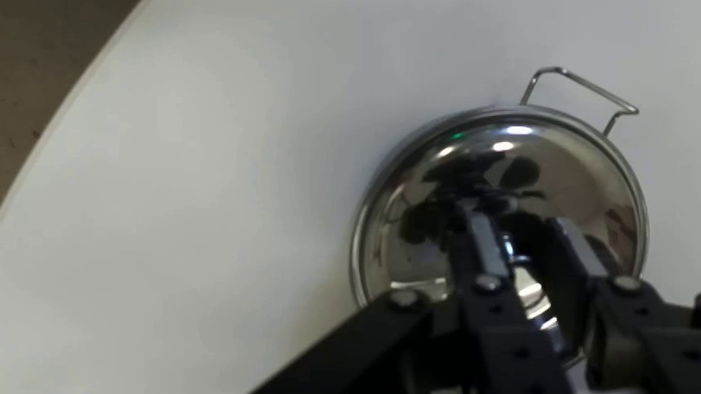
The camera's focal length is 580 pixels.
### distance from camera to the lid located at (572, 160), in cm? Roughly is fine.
The lid located at (572, 160) sits about 18 centimeters away.

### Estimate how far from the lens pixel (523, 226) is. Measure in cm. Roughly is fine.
About 17 centimeters.

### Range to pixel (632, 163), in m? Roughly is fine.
I'd say 0.22 meters.

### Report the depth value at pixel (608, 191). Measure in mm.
Somewhere near 184 millimeters.

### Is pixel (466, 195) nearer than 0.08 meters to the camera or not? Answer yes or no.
No.

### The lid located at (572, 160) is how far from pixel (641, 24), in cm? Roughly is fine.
I'd say 7 centimeters.

